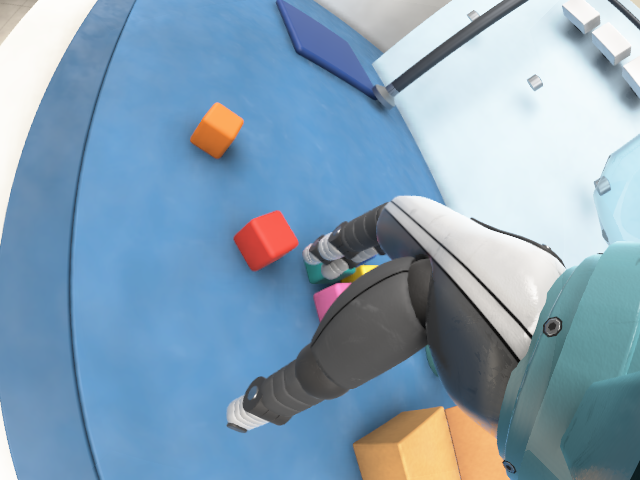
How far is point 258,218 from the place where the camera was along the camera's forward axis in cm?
26.7

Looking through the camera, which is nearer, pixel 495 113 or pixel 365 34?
pixel 495 113

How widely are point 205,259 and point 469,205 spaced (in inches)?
28.42

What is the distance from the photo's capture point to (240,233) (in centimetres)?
27.5

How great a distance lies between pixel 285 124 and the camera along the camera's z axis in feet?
1.43

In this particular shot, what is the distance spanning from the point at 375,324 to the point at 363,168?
491 millimetres

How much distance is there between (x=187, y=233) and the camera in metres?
0.26

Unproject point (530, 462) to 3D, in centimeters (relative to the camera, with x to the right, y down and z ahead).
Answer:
(3.5, 3.7, 3.4)

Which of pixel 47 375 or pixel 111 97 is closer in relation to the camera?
pixel 47 375

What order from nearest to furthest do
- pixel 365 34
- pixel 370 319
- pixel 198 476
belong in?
1. pixel 370 319
2. pixel 198 476
3. pixel 365 34

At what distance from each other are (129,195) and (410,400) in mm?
397

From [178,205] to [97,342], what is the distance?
0.460ft

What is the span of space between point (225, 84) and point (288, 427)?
421mm

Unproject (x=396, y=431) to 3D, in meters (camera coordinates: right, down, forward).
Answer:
(0.077, 0.193, 0.265)

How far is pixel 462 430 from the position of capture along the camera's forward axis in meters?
0.28

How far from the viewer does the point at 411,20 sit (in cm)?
119.5

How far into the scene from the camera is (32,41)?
225mm

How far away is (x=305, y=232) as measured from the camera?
36.3cm

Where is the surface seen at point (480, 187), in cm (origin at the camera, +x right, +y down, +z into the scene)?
(42.8, -14.0, 74.3)

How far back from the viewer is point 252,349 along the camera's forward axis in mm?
250

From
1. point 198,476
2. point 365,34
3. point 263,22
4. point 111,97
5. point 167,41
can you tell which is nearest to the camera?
point 198,476

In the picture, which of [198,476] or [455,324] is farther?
[198,476]

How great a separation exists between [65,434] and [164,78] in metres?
0.37
